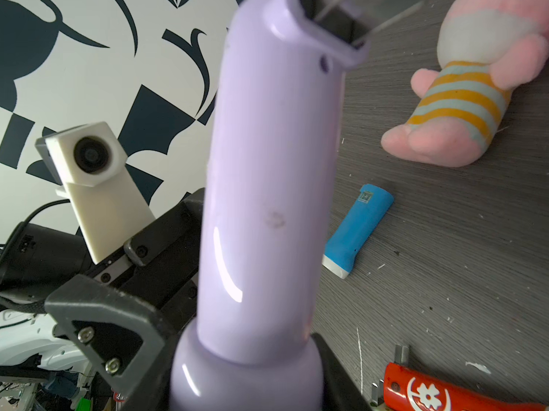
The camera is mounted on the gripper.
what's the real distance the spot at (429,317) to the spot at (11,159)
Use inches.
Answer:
~28 inches
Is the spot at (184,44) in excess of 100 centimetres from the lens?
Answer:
no
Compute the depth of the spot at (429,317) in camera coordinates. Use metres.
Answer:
~0.27 metres
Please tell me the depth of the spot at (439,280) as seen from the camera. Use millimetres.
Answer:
~271 millimetres
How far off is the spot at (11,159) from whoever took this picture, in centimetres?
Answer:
~43 centimetres
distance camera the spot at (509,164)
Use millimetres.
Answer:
~266 millimetres
